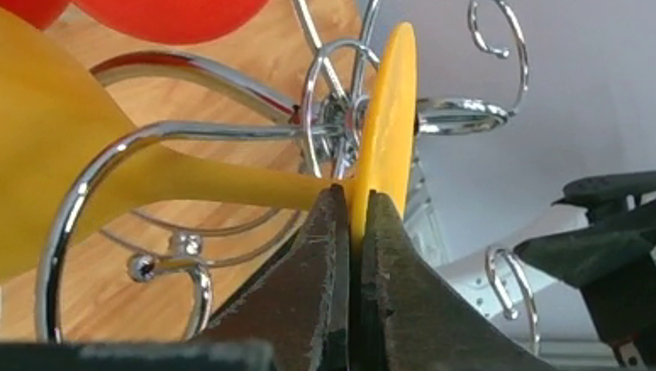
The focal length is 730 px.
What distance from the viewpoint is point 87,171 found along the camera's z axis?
0.149 metres

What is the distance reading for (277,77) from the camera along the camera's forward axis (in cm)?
72.8

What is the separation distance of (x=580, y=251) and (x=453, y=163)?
0.517 m

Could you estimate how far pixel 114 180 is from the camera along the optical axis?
157mm

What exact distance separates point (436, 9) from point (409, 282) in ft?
2.606

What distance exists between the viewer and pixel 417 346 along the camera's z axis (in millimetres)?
76

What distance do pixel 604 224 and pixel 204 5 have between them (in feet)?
1.058

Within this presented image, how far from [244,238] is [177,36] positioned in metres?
0.517

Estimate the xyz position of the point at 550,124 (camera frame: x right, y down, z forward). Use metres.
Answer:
(0.261, -0.072, 0.846)

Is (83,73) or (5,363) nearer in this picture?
(5,363)

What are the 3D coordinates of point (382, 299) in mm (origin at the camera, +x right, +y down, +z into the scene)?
(7, 14, 91)

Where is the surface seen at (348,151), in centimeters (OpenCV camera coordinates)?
(0.7, -1.1, 23.3)

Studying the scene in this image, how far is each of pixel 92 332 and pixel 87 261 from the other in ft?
0.162

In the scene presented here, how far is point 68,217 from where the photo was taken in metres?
0.146

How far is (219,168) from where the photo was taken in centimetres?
15.8

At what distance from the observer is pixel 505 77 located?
845 millimetres

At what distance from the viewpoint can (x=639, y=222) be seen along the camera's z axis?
1.375 feet

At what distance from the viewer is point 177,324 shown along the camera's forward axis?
596 millimetres
